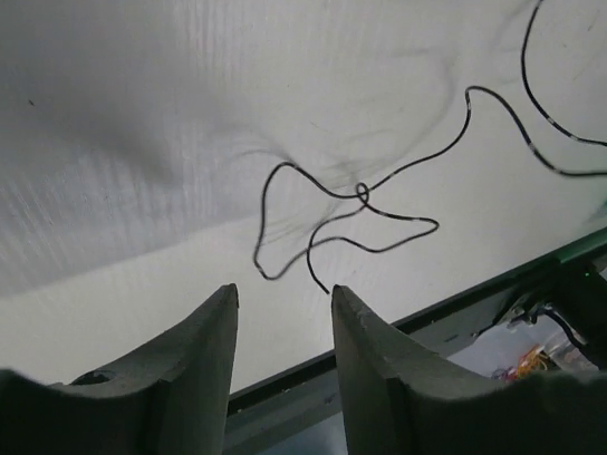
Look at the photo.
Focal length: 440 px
Checking: how far is point (345, 268) from my camera right now?
Somewhere near 242 mm.
I'd like the distance from the camera to point (204, 238).
I'd estimate 168 mm.
which is nearer, point (520, 185) or point (146, 51)
Point (146, 51), it seems.
